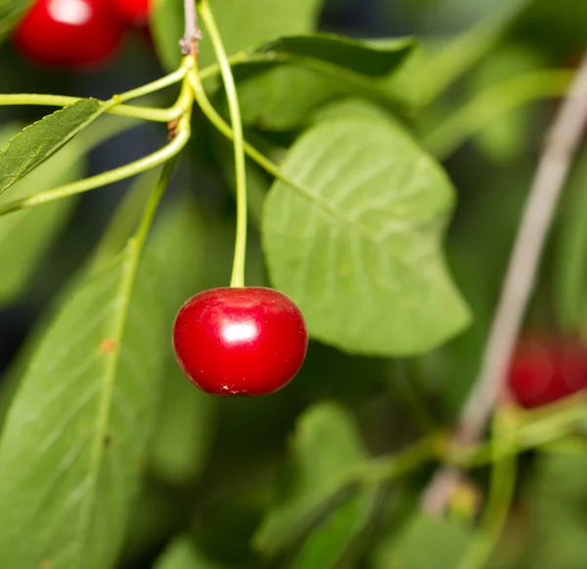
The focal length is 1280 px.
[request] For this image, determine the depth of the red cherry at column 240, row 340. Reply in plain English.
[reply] 7.5 in.
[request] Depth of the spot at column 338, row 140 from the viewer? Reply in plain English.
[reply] Its depth is about 9.2 in.
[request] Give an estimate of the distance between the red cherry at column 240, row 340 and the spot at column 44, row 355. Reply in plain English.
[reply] Estimated: 2.5 in.
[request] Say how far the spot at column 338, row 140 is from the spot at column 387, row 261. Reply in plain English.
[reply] About 0.9 in.
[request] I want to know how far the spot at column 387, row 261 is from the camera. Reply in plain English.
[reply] Approximately 9.2 in.
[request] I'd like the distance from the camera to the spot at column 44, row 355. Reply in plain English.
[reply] It's roughly 9.5 in from the lens.
